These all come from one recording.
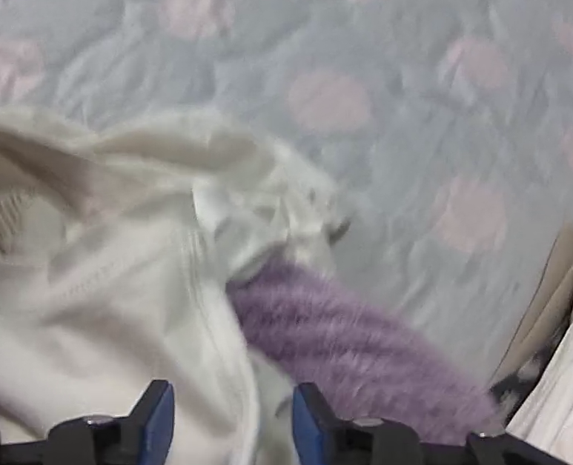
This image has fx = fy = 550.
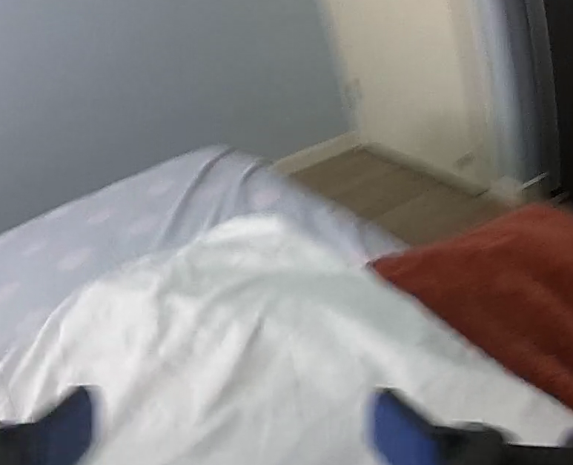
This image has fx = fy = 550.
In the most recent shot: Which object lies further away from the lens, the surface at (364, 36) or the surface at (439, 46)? The surface at (364, 36)
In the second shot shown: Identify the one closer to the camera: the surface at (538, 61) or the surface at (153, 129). The surface at (538, 61)
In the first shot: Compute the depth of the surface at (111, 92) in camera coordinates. About 16.5 in
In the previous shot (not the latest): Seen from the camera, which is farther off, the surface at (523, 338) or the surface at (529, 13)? The surface at (529, 13)
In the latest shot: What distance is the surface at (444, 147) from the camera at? About 84.7 in
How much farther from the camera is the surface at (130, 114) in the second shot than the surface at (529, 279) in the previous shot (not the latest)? 66.2 in
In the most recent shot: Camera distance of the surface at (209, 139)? About 91.0 in
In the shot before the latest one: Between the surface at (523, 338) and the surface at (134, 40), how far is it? About 15.3 in
